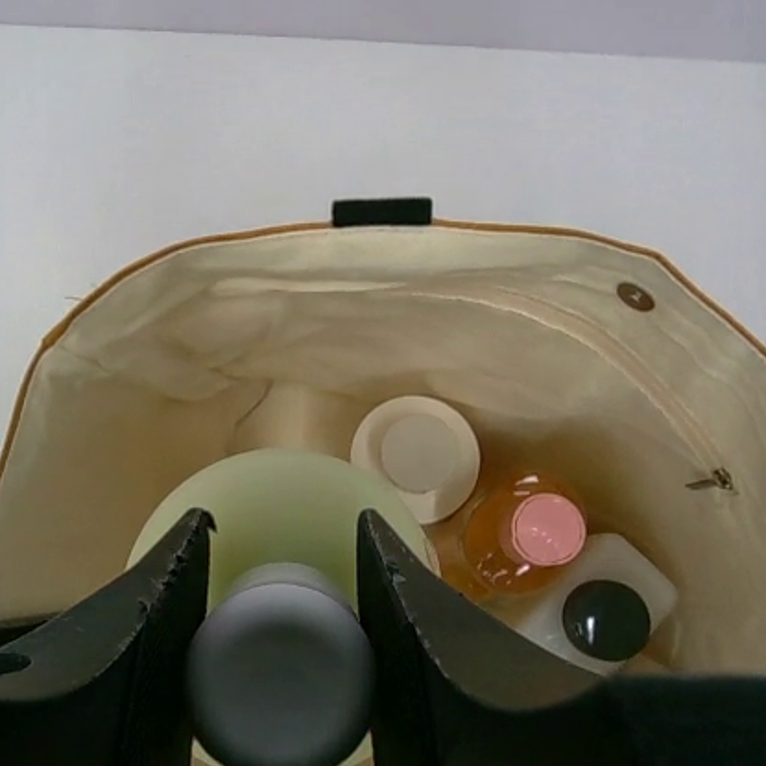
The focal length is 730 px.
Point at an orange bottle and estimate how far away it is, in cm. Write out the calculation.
Position in the image: (523, 534)
Endpoints: (477, 499), (547, 584)
Apparent size = √((547 - 477)² + (584 - 499)²) = 110 px
Physical size ≈ 5.1 cm
Depth = focal length · physical size / apparent size = 730 · 5.1 / 110 = 33.8 cm
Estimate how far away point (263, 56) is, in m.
0.59
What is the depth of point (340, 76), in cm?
58.1
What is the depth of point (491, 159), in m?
0.56
